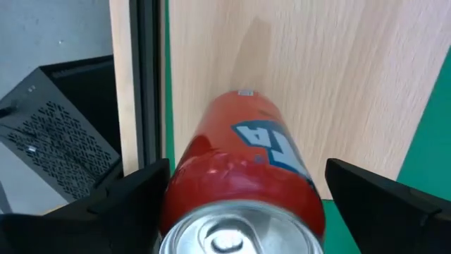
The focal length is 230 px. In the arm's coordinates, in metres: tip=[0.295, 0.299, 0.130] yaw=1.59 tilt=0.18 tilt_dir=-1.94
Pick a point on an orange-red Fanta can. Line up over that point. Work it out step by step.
Orange-red Fanta can: at (239, 176)
Spot straight below the gripper: (248, 169)
Offset right in the image ~ 0.000 m
Offset up in the image ~ 0.016 m, ignoring height (the point only appears below the landing spot because of the viewpoint)
Image right, in the arm's axes = (cos(yaw), sin(yaw)) = (cos(1.59), sin(1.59)) = (-0.019, 1.000)
Image up, in the arm's axes = (-sin(yaw), cos(yaw)) = (-1.000, -0.019)
Move = offset right * image right + offset up * image up = 0.000 * (-0.019, 1.000) + 0.016 * (-1.000, -0.019) = (-0.016, 0.000) m
Goal = tip + move = (0.295, 0.299) + (-0.016, 0.000) = (0.279, 0.299) m
Length of the move = sqrt((-0.016)**2 + 0.000**2) = 0.016 m
Already lined up (within 0.02 m)? 0.016 < 0.02, so yes
